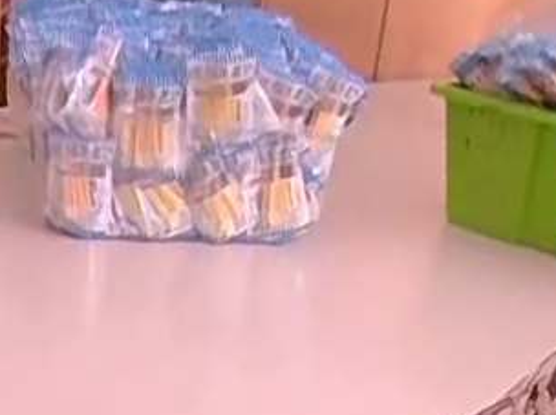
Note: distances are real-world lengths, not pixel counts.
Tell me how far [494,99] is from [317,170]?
220mm

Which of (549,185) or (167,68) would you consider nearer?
(167,68)

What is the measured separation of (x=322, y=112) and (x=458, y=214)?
0.219m

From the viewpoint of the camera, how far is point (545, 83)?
106.2cm

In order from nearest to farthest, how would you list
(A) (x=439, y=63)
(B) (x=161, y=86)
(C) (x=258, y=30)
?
1. (B) (x=161, y=86)
2. (C) (x=258, y=30)
3. (A) (x=439, y=63)

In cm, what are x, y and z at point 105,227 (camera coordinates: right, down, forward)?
(-17.2, 2.0, 100.1)

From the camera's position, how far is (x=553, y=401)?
34.3cm

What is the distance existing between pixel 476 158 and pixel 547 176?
3.10 inches

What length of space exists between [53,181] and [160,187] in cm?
10.5

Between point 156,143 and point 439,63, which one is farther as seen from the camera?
point 439,63

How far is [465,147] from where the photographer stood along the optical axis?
1141 mm

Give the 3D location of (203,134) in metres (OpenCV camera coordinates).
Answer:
(-0.072, -0.070, 0.982)

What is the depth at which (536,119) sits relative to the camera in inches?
43.40

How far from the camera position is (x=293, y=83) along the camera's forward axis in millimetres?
981

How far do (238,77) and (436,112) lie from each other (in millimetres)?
1361

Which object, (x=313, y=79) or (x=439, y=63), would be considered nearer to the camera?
(x=313, y=79)

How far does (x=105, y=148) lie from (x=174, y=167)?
72 millimetres

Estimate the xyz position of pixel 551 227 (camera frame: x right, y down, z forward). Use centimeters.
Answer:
(28.4, 2.2, 109.3)

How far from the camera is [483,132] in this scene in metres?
1.129

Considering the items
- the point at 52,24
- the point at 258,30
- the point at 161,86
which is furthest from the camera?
the point at 258,30

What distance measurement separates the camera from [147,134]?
0.974m

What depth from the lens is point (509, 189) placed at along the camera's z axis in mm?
1108

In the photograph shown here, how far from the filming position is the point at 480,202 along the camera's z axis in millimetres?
1118
